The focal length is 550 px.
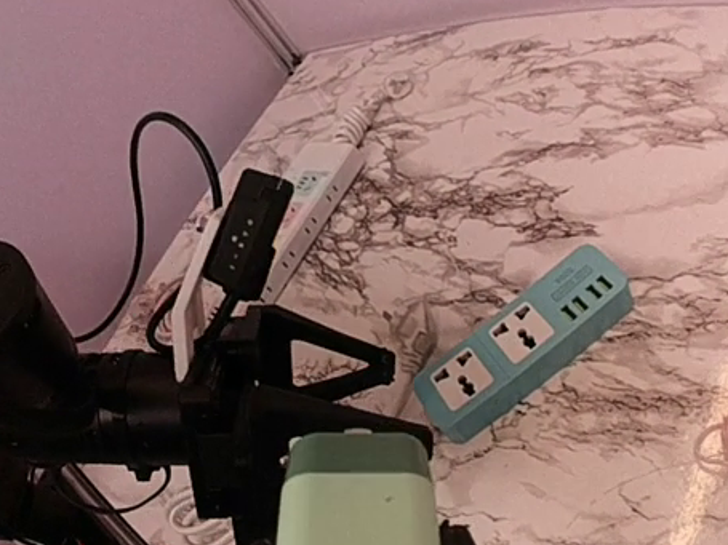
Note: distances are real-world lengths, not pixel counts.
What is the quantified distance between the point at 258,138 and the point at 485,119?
1.185ft

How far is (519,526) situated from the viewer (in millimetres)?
304

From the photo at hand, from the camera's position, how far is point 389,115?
24.73 inches

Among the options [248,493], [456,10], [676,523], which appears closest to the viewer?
[248,493]

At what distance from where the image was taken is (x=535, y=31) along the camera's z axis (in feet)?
1.923

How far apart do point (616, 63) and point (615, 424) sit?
0.363 meters

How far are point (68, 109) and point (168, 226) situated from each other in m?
0.232

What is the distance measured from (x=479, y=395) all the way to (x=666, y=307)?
0.464 ft

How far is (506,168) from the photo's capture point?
1.589 feet

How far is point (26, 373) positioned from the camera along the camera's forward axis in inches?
7.27

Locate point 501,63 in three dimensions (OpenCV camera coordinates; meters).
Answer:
(0.156, -0.236, 0.582)

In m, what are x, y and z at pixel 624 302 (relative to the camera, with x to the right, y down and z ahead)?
(0.172, 0.019, 0.337)

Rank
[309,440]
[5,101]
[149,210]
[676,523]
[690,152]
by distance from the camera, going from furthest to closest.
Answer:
[149,210]
[5,101]
[690,152]
[676,523]
[309,440]

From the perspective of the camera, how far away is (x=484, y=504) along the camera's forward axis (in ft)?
1.061

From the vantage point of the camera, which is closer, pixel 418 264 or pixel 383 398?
pixel 383 398

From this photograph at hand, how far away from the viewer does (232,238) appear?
0.228m

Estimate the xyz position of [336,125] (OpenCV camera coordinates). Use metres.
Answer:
(-0.033, -0.185, 0.679)

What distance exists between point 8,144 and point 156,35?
11.02 inches

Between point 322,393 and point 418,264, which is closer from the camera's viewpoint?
point 322,393

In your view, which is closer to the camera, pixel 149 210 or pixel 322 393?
pixel 322 393

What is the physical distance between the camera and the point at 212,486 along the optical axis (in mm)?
210

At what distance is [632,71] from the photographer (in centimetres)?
47.0

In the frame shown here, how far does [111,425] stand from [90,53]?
0.642 m
